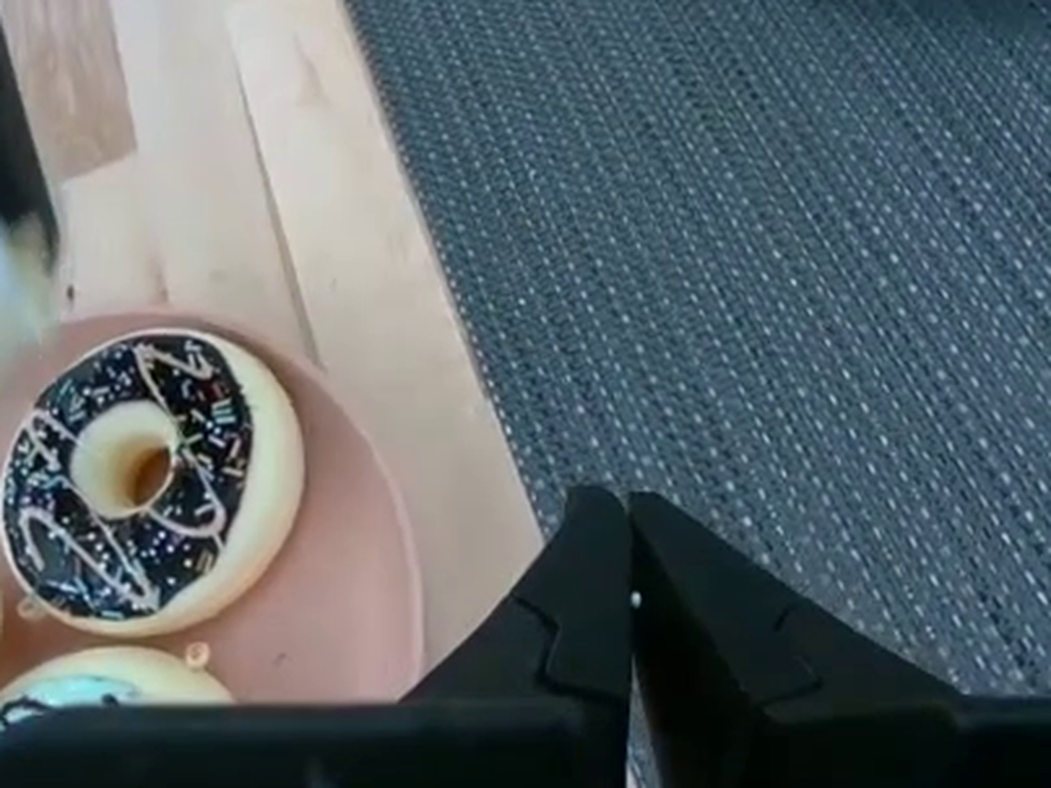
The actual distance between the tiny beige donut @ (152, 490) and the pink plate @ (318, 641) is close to 59 millimetres.
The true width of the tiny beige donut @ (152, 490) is 80 millimetres.
